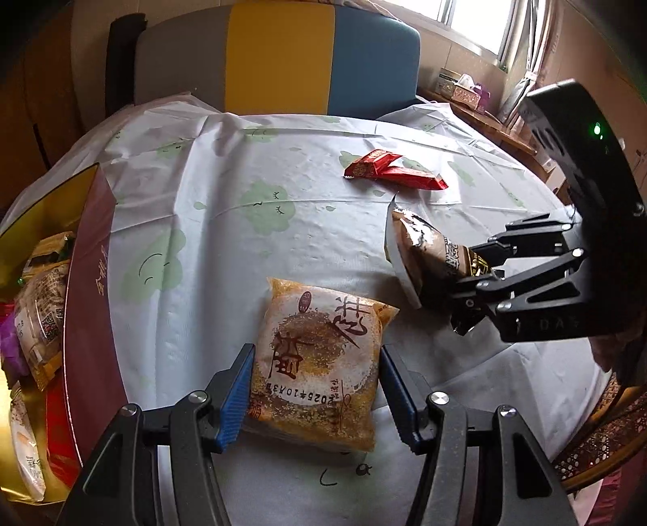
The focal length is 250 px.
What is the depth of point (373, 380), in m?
0.104
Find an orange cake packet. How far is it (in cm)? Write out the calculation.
Position in the image: (320, 364)
Opposite edges: (254, 355), (378, 376)
Apparent size = sqrt((378 - 254)^2 + (376 - 355)^2) = 126 px
Physical size ≈ 5.6 cm
Distance = focal length * physical size / apparent size = 250 * 5.6 / 126 = 11.1 cm
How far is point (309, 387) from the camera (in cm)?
10.0
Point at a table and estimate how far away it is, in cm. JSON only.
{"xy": [227, 194], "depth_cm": 20.3}
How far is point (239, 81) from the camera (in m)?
0.622
